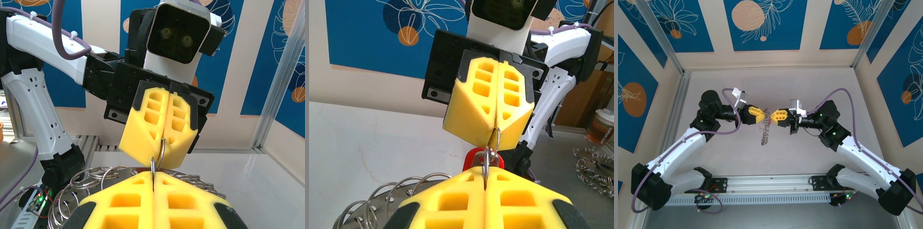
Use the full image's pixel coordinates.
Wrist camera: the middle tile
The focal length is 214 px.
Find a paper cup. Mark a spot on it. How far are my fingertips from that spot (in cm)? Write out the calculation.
Where the fingertips would meet: pixel (486, 178), depth ≈ 9.4 cm
Paper cup: pixel (604, 126), depth ≈ 81.4 cm
Forward = object depth − fingertip depth = 81.4 − 9.4 = 72.0 cm
Right of the fingertips ≈ 46.7 cm
Down from the fingertips ≈ 7.2 cm
Straight-line distance = √(forward² + right² + down²) = √(72.0² + 46.7² + 7.2²) = 86.1 cm
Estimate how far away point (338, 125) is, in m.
0.61
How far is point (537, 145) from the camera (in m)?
0.76
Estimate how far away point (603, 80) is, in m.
1.05
